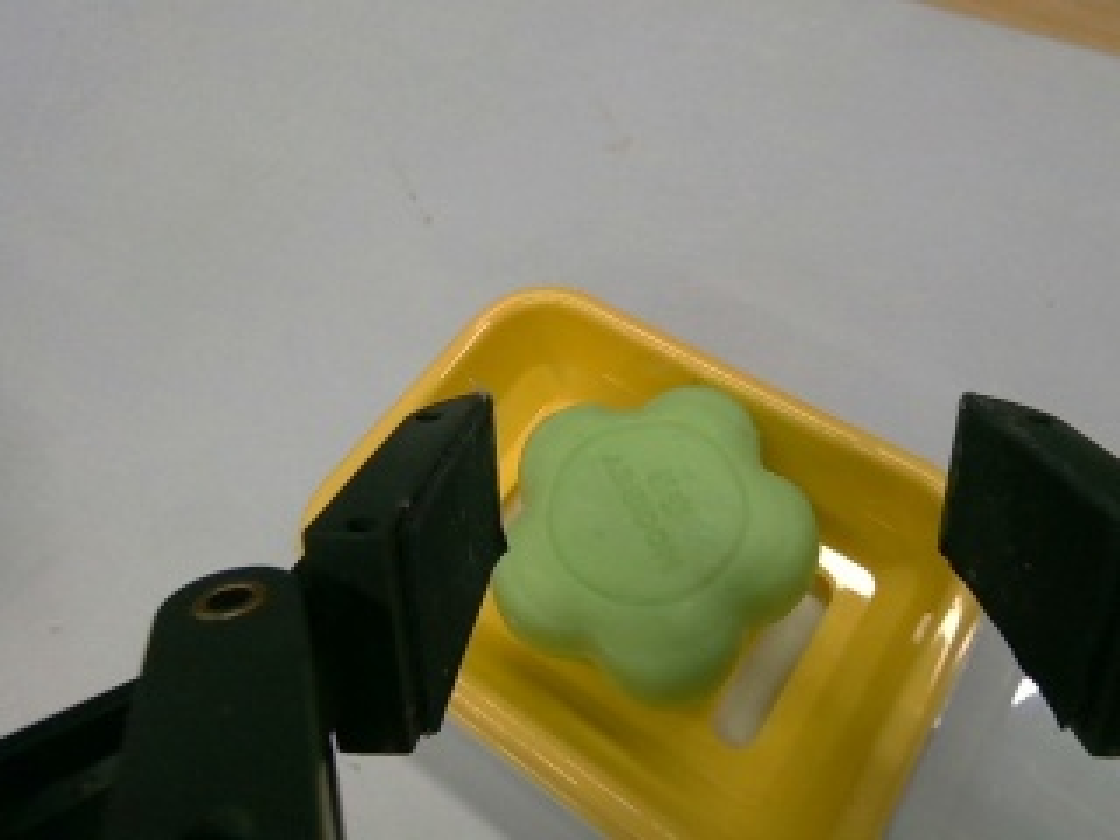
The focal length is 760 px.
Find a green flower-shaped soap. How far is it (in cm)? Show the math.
Location: (663, 533)
Edges: (524, 465), (795, 605)
Size in pixels = sqrt((795 - 524)^2 + (605 - 465)^2) = 305 px
Physical size ≈ 6.0 cm
Depth = focal length * physical size / size in pixels = 760 * 6.0 / 305 = 15.0 cm
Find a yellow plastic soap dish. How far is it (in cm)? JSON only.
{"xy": [670, 757], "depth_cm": 15.7}
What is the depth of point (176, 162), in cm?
27.7
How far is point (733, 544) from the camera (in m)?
0.143
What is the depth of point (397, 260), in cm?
24.5
